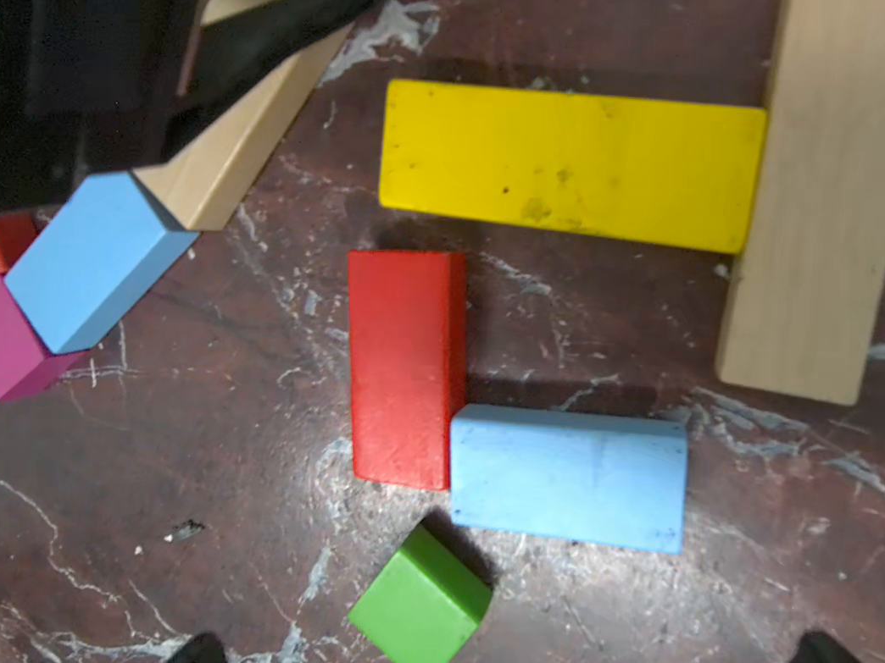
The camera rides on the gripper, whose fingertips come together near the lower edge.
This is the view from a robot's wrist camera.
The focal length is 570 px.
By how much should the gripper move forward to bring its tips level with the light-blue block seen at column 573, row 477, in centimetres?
5
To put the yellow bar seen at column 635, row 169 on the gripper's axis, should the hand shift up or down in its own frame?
up
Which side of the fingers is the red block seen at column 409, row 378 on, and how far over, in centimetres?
left 3
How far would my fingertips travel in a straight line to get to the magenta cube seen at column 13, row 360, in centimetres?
19
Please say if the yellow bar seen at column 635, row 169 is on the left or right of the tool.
right
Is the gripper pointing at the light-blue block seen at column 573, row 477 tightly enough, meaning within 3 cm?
Yes.
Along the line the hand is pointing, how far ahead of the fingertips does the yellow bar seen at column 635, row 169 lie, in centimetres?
7
